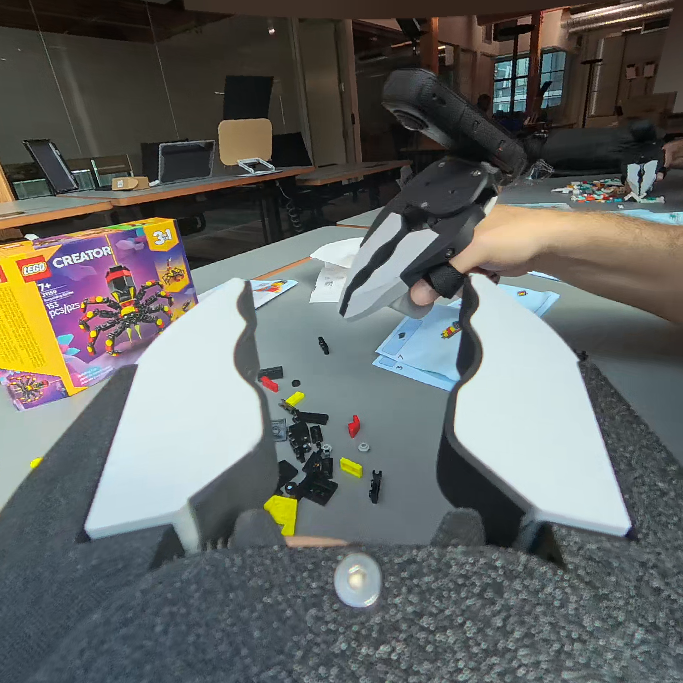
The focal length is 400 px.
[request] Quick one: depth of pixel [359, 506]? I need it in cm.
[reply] 25.8 cm
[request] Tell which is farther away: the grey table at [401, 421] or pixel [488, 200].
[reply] The grey table at [401, 421]
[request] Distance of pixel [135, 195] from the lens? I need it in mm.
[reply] 1728 mm
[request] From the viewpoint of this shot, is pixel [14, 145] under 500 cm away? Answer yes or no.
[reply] Yes
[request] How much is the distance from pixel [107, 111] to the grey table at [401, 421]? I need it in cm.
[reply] 430.6 cm
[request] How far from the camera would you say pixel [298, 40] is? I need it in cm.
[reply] 466.0 cm
